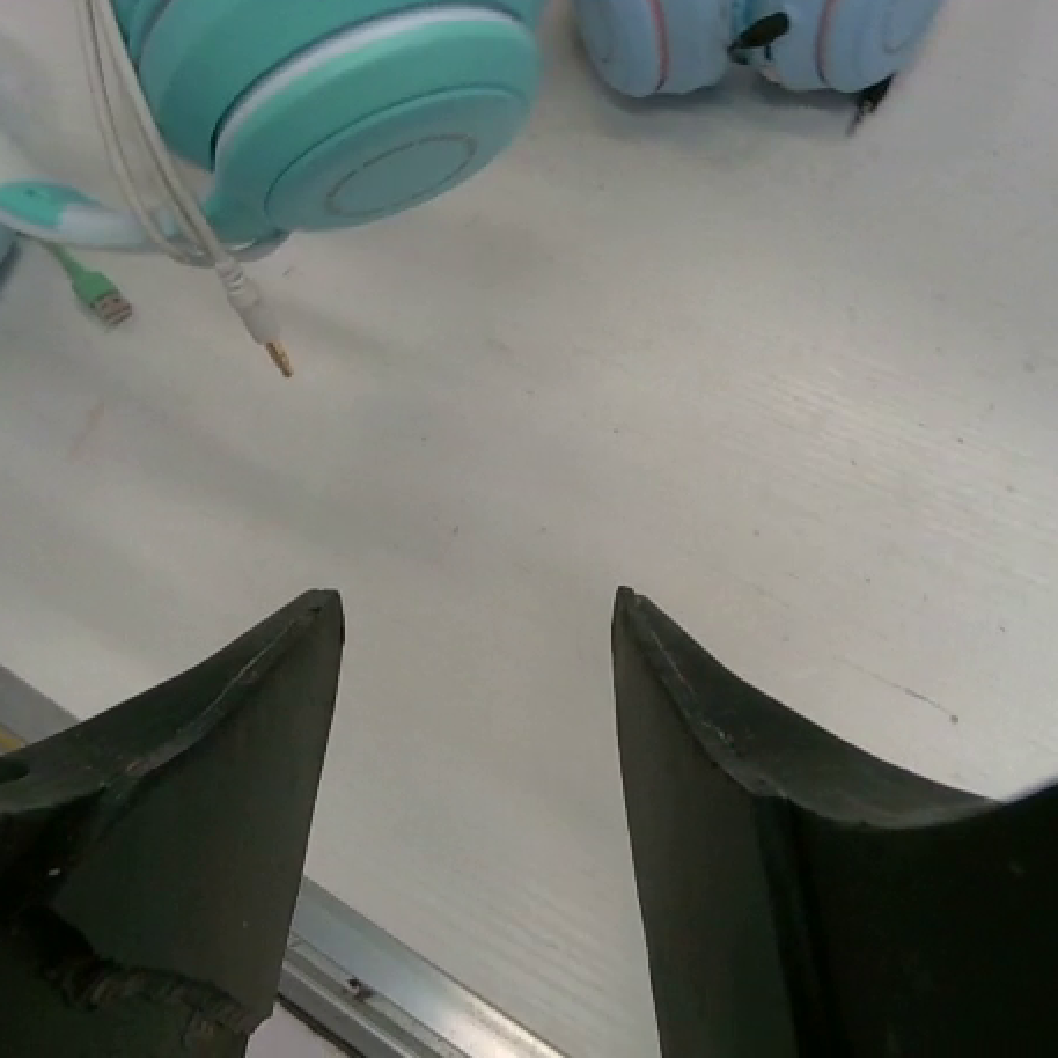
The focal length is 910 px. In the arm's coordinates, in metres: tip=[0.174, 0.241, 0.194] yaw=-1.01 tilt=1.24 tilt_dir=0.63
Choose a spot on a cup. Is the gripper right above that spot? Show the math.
Cup: at (353, 65)
Spot straight below the gripper: (595, 734)
Error right in the image ≈ -0.016 m
Error up in the image ≈ 0.088 m
Image right, in the arm's axes = (cos(yaw), sin(yaw)) = (cos(-1.01), sin(-1.01)) = (0.532, -0.847)
Image up, in the arm's axes = (-sin(yaw), cos(yaw)) = (0.847, 0.532)
Move = error right * image right + error up * image up = -0.016 * (0.532, -0.847) + 0.088 * (0.847, 0.532) = (0.066, 0.060) m
New position = tip + move = (0.174, 0.241) + (0.066, 0.060) = (0.240, 0.301) m
Distance to move = sqrt(0.066^2 + 0.060^2) = 0.089 m
Lined up (within 0.02 m)? 0.089 >= 0.02, so no
